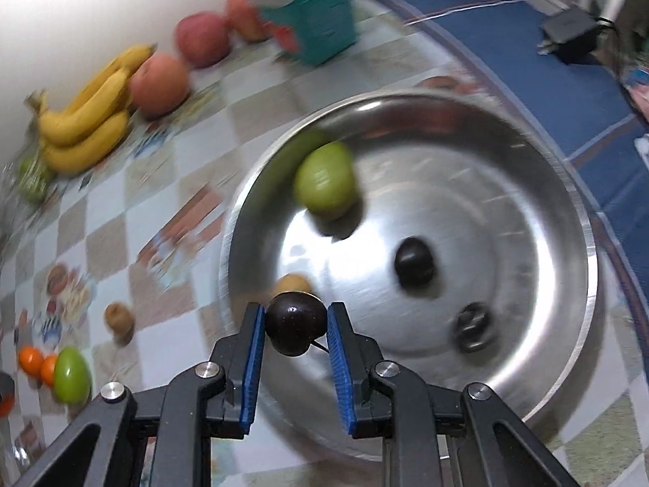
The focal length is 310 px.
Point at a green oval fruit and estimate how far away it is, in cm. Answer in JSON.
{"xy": [325, 187], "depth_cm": 18.1}
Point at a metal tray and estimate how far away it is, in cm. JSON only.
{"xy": [446, 171], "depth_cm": 19.2}
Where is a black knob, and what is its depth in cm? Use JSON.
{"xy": [474, 330], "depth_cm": 13.3}
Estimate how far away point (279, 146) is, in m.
0.20
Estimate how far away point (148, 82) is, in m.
0.28
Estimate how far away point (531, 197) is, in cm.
15.6
